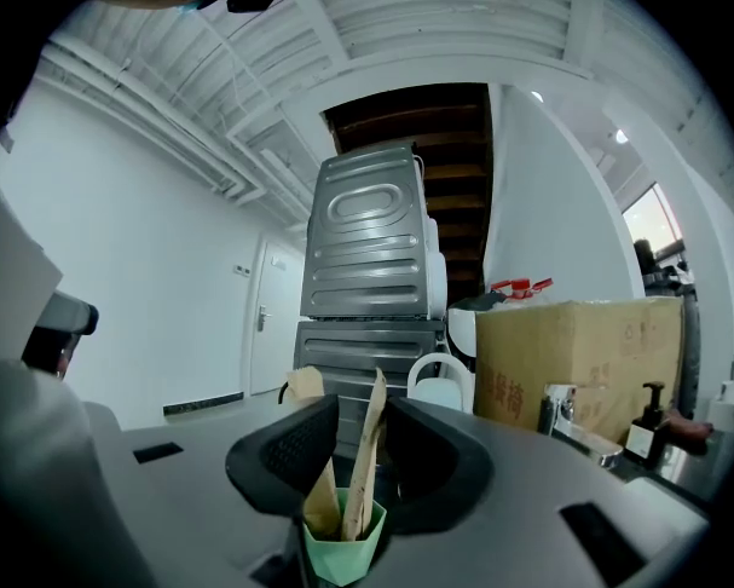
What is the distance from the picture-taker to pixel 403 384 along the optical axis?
515mm

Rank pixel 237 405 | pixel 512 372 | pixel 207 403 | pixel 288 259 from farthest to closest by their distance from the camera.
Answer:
pixel 288 259 → pixel 237 405 → pixel 207 403 → pixel 512 372

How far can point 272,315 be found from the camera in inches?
87.94

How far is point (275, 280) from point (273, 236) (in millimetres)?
609

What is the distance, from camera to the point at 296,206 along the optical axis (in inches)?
82.82

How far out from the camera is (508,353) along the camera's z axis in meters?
0.416

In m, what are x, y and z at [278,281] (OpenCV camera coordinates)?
(-1.218, -0.186, 2.369)

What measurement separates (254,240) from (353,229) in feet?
6.327

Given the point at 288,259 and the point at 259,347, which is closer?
the point at 259,347

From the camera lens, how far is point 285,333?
243.4 centimetres

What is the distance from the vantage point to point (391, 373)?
21.06 inches

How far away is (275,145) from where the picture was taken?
1424 millimetres

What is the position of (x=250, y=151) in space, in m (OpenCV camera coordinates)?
(-0.995, -1.268, 1.216)

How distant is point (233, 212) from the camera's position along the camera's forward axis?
1.714 m

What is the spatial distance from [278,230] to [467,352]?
2654 mm

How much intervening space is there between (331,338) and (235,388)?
6.132 ft

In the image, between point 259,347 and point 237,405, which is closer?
point 237,405
